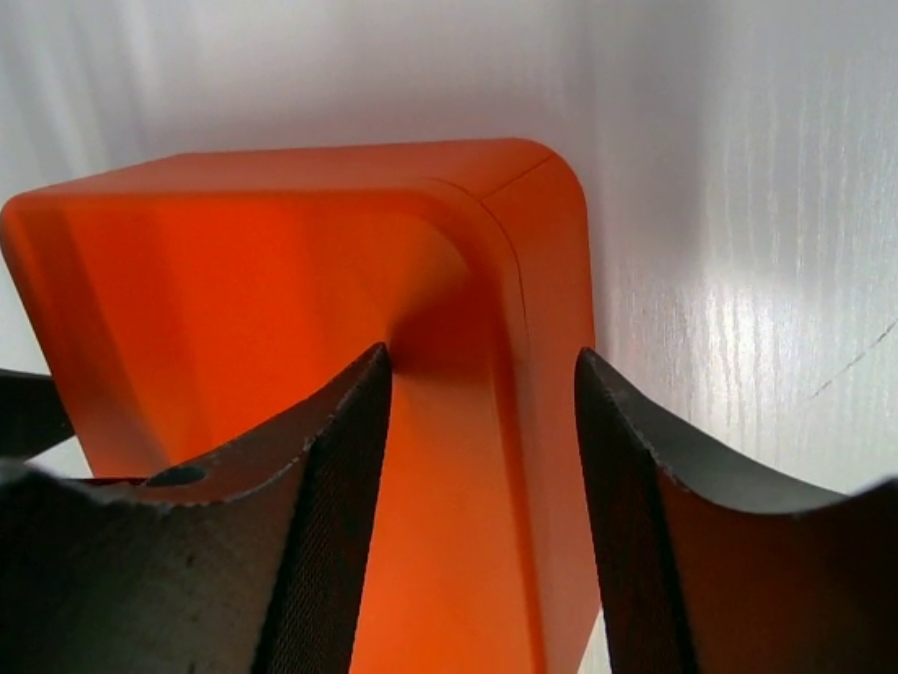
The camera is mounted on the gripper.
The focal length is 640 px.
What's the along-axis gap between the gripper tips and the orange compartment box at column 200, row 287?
2.1 cm
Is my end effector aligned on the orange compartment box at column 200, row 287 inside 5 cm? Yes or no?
no
